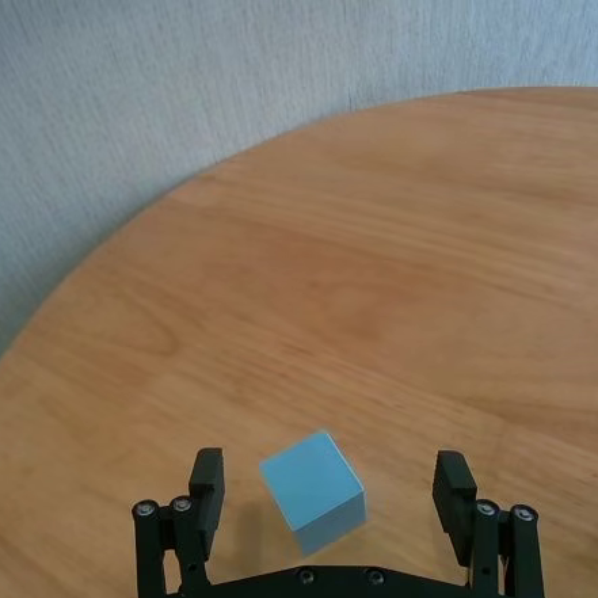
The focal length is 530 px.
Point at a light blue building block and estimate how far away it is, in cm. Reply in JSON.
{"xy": [319, 494], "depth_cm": 19.4}
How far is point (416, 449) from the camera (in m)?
0.232
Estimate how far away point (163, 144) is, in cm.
37.7
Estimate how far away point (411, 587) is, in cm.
10.8
